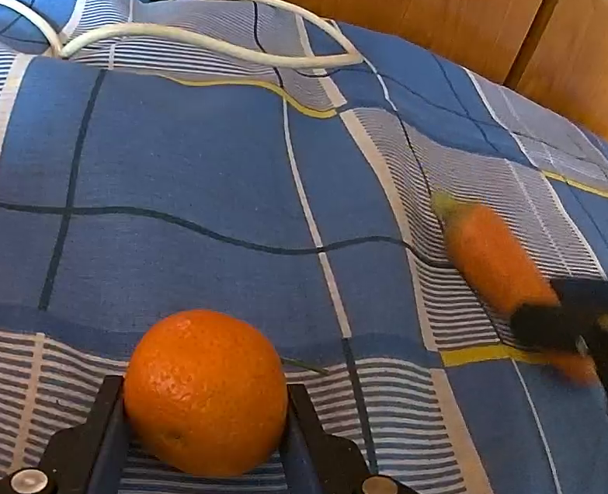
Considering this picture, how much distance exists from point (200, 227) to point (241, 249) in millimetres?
16

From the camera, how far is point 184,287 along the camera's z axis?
0.145m

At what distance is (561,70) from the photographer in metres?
0.471

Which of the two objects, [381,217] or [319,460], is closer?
[319,460]

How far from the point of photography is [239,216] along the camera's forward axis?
6.95 inches

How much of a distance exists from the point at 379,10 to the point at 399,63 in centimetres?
8.3

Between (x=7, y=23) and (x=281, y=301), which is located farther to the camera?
(x=7, y=23)

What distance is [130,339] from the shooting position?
12.5 cm

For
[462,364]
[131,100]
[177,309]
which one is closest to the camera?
[177,309]

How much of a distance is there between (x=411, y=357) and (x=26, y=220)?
140mm

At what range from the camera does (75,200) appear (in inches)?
6.00

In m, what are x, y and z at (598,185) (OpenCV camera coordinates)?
(0.269, -0.056, 0.368)

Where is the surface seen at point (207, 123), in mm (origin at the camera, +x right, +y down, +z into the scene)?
(-41, -56, 205)

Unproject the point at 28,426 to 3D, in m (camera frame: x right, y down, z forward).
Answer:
(-0.065, 0.044, 0.096)

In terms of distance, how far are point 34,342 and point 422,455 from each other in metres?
0.118

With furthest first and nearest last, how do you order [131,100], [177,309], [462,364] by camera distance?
[131,100], [462,364], [177,309]

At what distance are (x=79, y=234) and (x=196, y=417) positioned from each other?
85 millimetres

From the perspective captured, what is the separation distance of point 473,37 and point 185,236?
0.405 m

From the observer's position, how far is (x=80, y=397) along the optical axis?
0.351 ft

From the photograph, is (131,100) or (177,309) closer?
(177,309)

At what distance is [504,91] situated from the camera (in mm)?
430

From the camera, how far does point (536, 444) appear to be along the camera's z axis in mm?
152

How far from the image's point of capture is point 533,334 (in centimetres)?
17.2
